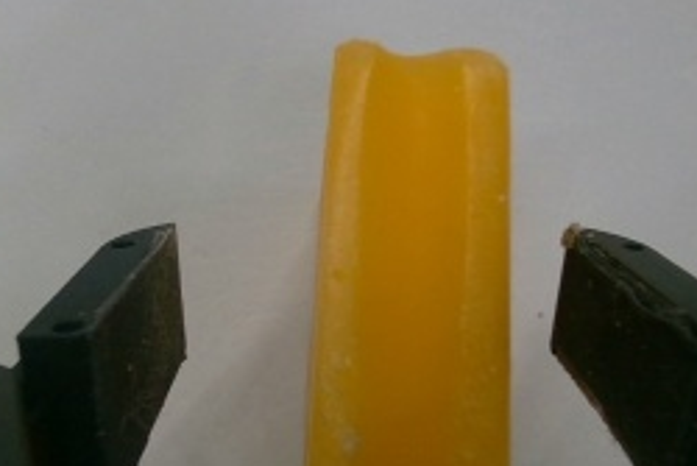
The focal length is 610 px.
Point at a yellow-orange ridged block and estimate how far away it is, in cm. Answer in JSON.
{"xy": [408, 422], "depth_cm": 8.4}
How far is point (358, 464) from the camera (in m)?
0.08
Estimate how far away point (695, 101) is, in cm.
17.1
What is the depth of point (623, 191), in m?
0.17
